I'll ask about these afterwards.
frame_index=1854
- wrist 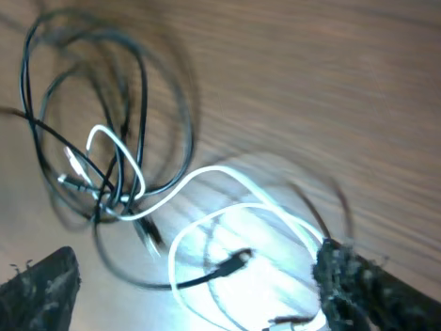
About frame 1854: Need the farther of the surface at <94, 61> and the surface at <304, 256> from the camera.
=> The surface at <94, 61>.
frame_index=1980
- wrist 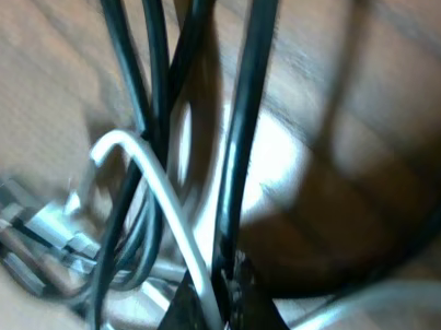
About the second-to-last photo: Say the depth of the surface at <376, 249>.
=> ~8.0 in.
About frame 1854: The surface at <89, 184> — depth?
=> ~12.3 in.
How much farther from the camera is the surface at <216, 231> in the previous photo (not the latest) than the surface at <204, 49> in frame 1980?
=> 6.4 in.
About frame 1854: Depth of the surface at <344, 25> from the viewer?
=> ~7.7 in.
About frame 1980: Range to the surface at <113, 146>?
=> ~4.4 in.
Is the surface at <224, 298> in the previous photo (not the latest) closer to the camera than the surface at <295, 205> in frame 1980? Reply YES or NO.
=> NO.
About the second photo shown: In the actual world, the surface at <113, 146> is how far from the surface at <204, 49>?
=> ~1.8 in.
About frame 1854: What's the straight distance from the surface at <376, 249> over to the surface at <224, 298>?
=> ~4.8 in.
